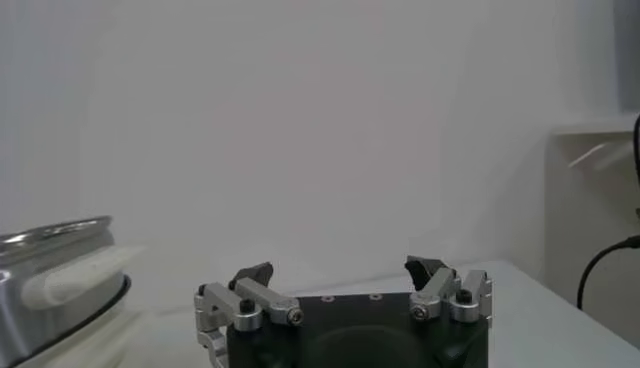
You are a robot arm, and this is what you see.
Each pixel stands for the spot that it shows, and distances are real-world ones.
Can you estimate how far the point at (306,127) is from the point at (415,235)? 27.6 cm or so.
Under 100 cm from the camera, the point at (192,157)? yep
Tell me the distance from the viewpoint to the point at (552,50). About 54.8 cm.
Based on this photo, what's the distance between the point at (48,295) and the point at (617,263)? roughly 75.6 cm
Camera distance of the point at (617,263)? Approximately 54.6 cm.
